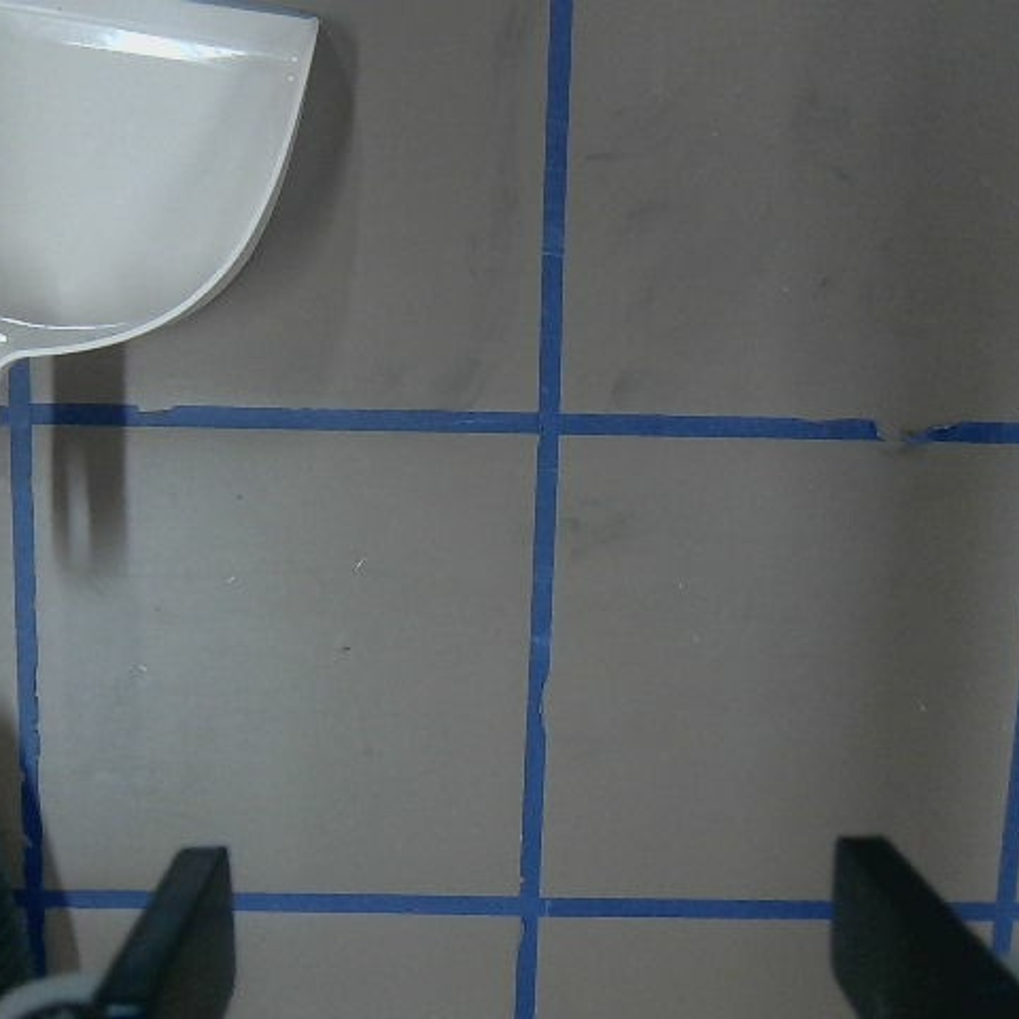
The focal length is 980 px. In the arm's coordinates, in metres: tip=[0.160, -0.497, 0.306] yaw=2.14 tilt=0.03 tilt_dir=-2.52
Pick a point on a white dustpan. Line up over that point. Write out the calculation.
White dustpan: pixel (15, 179)
Spot straight below the gripper: (485, 589)
Error right in the picture ≈ -0.207 m
Error up in the picture ≈ 0.192 m
Picture right, in the arm's axes = (cos(yaw), sin(yaw)) = (cos(2.14), sin(2.14)) = (-0.539, 0.842)
Picture up, in the arm's axes = (-sin(yaw), cos(yaw)) = (-0.842, -0.539)
Move = error right × picture right + error up × picture up = -0.207 × (-0.539, 0.842) + 0.192 × (-0.842, -0.539) = (-0.050, -0.278) m
Goal = tip + move = (0.160, -0.497) + (-0.050, -0.278) = (0.110, -0.775) m
Distance to move = √((-0.050)² + (-0.278)²) = 0.282 m
Lined up before the move (within 0.02 m)? 0.282 ≥ 0.02, so no
